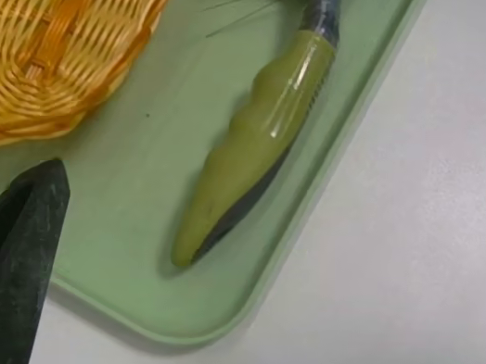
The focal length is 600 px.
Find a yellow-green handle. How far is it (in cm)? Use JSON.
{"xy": [245, 158], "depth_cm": 24.7}
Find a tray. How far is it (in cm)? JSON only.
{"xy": [134, 152], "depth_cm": 27.6}
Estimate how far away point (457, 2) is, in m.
0.30
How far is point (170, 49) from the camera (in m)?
0.29
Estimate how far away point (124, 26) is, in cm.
27.5
